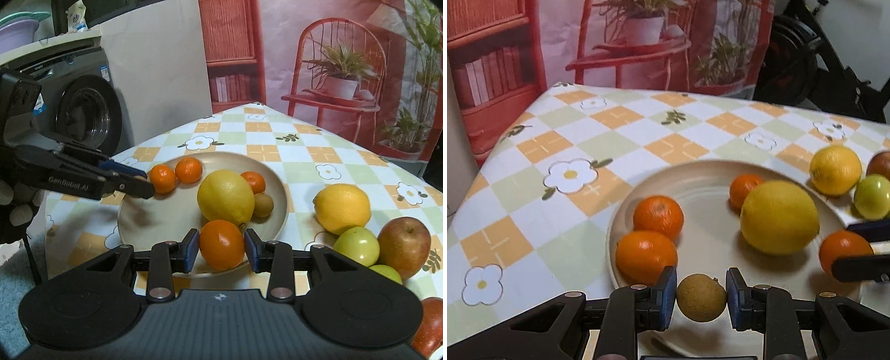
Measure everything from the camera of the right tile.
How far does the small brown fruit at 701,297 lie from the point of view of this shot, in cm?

13.1 centimeters

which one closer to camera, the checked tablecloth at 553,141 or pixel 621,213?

Pixel 621,213

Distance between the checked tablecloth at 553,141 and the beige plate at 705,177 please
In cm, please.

18.8 centimeters

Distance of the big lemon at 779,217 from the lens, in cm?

19.0 centimeters

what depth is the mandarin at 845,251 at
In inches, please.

6.6 inches

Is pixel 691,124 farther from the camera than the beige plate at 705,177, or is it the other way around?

Pixel 691,124

